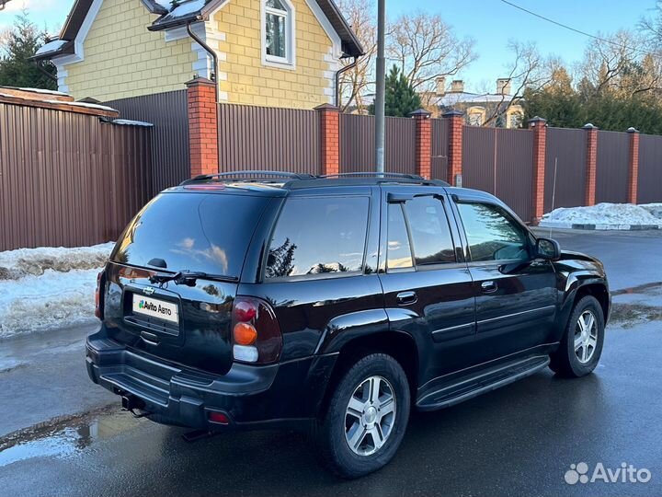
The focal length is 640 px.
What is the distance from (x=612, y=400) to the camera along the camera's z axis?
5.15m

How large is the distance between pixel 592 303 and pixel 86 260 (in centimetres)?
825

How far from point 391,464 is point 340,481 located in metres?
0.40

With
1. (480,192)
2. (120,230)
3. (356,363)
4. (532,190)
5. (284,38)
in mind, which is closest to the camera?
(356,363)

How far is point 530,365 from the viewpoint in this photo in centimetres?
508

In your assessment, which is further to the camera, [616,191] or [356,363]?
[616,191]

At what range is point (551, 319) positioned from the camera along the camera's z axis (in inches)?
207

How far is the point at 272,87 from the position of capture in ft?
57.5

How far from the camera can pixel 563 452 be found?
4.21 metres

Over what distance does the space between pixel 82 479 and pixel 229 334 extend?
1374 millimetres

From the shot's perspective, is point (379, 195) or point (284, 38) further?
point (284, 38)

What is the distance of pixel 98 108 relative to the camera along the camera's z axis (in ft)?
40.1

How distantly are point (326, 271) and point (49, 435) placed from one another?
94.6 inches

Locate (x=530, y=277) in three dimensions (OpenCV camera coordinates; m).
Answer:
(1.57, 0.23, 5.04)

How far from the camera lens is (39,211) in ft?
37.7

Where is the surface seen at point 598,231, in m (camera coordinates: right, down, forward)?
(8.11, -0.52, 19.45)

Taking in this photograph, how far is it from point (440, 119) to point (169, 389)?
15.6 meters

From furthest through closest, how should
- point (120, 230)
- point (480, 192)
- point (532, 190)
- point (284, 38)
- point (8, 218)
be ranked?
point (532, 190) > point (284, 38) > point (120, 230) > point (8, 218) > point (480, 192)

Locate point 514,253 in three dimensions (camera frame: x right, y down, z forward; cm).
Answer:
(144, 4, 504)

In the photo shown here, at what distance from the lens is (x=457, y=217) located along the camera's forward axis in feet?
15.4

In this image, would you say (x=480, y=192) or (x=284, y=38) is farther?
(x=284, y=38)

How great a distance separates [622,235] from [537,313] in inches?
585

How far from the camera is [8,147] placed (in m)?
10.9
